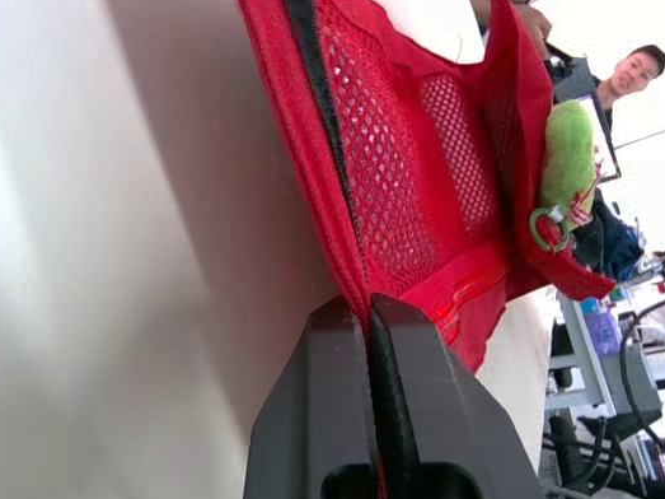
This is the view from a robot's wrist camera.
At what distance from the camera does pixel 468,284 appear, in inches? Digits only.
7.2
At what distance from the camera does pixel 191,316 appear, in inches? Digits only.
3.8
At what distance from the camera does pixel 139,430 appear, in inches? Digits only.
3.2
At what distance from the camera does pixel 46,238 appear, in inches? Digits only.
3.2
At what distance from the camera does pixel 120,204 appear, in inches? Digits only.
3.7
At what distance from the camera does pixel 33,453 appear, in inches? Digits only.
2.8
